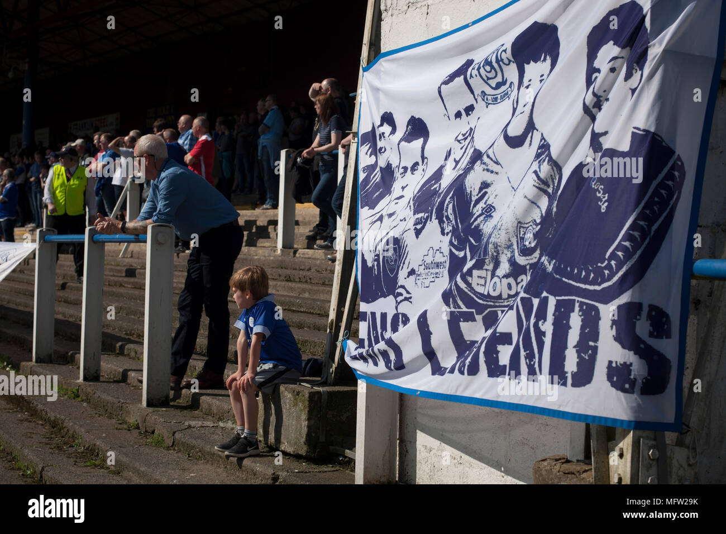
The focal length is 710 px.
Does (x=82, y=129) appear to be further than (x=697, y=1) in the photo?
Yes

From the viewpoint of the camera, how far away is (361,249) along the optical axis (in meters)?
3.78

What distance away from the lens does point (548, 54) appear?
267cm

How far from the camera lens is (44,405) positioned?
18.4 feet

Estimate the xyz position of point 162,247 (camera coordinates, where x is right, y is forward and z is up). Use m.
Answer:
(-1.44, 5.07, 0.14)

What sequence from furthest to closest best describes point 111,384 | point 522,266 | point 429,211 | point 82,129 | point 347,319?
1. point 82,129
2. point 111,384
3. point 347,319
4. point 429,211
5. point 522,266

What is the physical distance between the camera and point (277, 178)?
36.2ft

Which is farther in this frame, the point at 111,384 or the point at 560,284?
the point at 111,384

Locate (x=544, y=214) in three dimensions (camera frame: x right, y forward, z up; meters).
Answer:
(0.66, 2.56, 0.19)

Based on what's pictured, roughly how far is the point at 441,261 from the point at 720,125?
1.21 m

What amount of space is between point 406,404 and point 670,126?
2.11m

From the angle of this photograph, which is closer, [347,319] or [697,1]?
[697,1]

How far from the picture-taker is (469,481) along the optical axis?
3.34 metres

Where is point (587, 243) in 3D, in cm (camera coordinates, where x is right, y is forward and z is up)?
(75, 237, 8)

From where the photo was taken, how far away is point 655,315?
219 centimetres

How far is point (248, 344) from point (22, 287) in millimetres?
8964

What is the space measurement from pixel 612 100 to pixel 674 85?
201 mm

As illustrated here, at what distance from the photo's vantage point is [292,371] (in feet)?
13.5

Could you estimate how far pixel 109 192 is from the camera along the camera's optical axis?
38.9 feet

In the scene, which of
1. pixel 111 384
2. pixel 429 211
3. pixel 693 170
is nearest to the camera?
pixel 693 170

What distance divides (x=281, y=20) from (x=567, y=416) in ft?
63.7

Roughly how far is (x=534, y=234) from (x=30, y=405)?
482 cm

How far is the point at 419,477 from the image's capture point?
3672 millimetres
